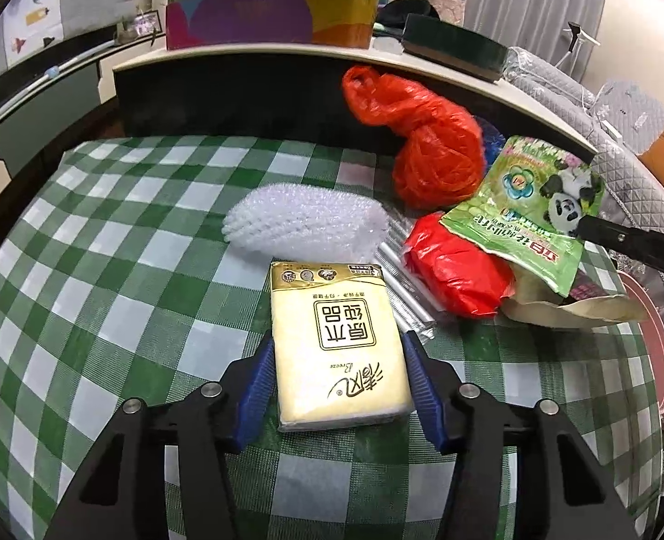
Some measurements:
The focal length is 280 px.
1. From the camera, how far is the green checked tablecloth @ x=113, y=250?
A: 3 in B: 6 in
B
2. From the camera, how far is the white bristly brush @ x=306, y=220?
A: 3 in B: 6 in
B
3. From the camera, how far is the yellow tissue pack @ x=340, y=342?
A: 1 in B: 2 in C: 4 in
C
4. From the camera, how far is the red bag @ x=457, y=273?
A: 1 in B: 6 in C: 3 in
B
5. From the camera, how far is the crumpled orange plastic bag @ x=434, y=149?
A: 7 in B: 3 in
A
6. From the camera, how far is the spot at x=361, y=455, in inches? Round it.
4 in
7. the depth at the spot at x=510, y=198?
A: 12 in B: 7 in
B
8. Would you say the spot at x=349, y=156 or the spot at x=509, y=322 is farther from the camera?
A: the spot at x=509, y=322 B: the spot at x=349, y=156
B
